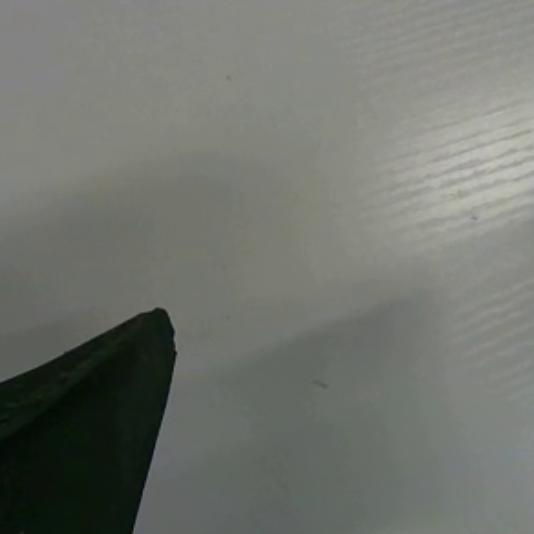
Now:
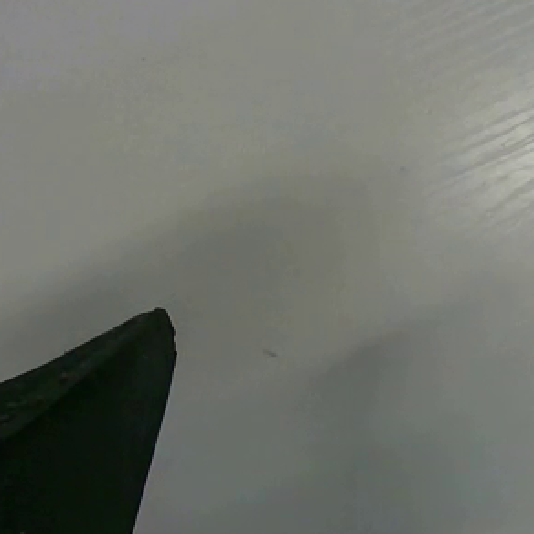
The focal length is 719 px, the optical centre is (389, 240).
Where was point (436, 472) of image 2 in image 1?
[467, 513]
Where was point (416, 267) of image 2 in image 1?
[471, 313]
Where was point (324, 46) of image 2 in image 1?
[409, 88]
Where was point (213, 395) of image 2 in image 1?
[255, 420]
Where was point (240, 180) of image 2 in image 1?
[310, 208]
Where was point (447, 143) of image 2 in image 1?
[515, 197]
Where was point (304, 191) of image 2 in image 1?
[372, 226]
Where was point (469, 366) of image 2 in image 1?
[510, 413]
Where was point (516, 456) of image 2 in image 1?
out of view
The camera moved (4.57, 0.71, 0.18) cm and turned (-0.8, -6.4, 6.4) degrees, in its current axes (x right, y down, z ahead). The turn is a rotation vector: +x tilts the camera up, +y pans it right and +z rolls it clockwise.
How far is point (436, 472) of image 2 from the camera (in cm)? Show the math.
In image 1: (467, 513)
Lens distortion: small
Corrected for the turn = (467, 513) rotated by (0.8, 6.4, -6.4) degrees = (579, 492)
Shift in x = 579 - 436 = 143 px
Pixels from centre = 579 - 389 = 190 px
Depth = (focal length * move right - pixels from centre * move ahead) / shift = (719 * 4.57 - 190 * 0.18) / 143 = (3285.83 - 34.2) / 143 = 3251.63 / 143 = 22.7 cm
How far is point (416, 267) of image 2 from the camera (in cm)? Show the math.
In image 1: (471, 313)
Lens distortion: small
Corrected for the turn = (471, 313) rotated by (0.8, 6.4, -6.4) degrees = (561, 290)
Shift in x = 561 - 416 = 145 px
Pixels from centre = 561 - 389 = 172 px
Depth = (focal length * move right - pixels from centre * move ahead) / shift = (719 * 4.57 - 172 * 0.18) / 145 = (3285.83 - 30.96) / 145 = 3254.87 / 145 = 22.4 cm
